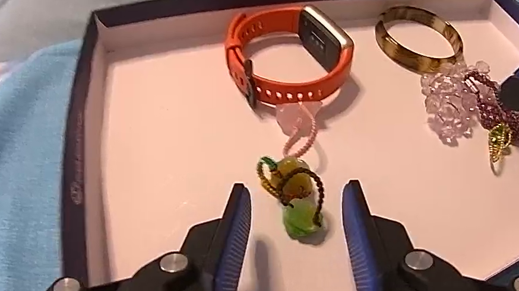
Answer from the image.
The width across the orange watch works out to 6.4 centimetres.
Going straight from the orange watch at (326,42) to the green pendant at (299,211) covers 9.7 centimetres.
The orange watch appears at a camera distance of 19.8 centimetres.
